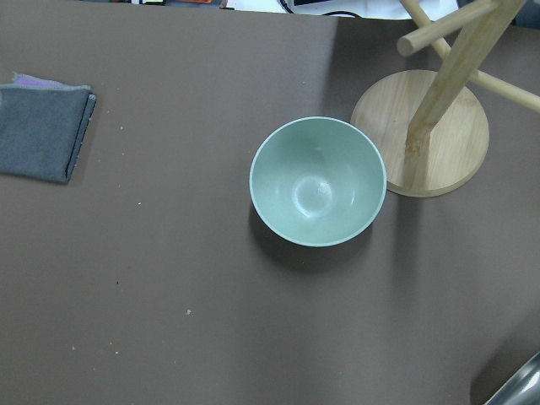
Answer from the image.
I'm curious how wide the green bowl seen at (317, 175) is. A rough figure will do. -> The green bowl seen at (317, 175): about 13 cm.
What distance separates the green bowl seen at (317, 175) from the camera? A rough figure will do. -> Somewhere near 44 cm.
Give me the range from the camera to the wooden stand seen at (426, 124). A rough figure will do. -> The wooden stand seen at (426, 124) sits about 40 cm away.
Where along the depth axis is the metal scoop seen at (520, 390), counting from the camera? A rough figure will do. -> About 35 cm.
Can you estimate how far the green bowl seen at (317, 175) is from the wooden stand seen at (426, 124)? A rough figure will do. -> Looks like 12 cm.
